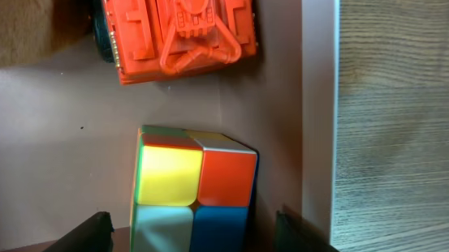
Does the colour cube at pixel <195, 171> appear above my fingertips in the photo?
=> yes
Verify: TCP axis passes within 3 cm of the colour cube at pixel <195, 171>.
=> yes
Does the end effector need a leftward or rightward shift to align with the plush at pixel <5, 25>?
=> left
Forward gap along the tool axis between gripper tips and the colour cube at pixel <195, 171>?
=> 1.5 cm
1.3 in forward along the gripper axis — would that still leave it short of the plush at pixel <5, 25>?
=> no
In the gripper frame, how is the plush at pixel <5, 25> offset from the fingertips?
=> left: 5.6 cm; up: 6.6 cm; forward: 1.4 cm
